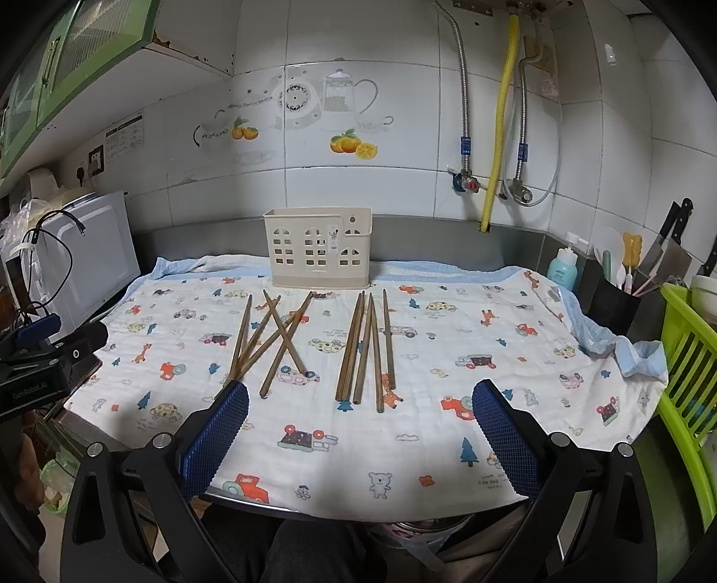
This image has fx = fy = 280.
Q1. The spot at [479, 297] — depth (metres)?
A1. It's 0.495 m away.

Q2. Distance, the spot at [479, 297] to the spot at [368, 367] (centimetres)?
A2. Just about 28.4 cm.

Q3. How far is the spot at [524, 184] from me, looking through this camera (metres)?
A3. Estimated at 0.525 m.

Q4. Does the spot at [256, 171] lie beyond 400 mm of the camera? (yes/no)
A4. yes

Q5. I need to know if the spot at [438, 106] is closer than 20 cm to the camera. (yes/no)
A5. no

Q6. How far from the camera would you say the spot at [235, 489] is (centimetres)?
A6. I'd say 19.0 cm.

